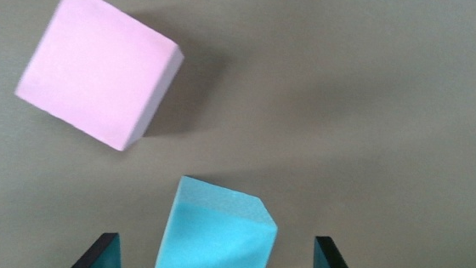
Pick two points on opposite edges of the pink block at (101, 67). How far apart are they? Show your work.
Physical span ≈ 6.2 cm
Edge pixels: (71, 124), (129, 16)
Span in the image = √((129 − 71)² + (124 − 16)²) = 123 px
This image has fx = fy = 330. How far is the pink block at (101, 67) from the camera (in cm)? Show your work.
Depth = focal length × physical span / span in the image = 330 × 6.2 / 123 = 16.6 cm
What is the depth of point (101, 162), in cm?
22.7
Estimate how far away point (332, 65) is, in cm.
23.7
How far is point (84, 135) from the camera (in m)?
0.224
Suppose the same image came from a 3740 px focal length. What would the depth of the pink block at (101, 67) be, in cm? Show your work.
Depth = focal length × physical span / span in the image = 3740 × 6.2 / 123 = 188.5 cm
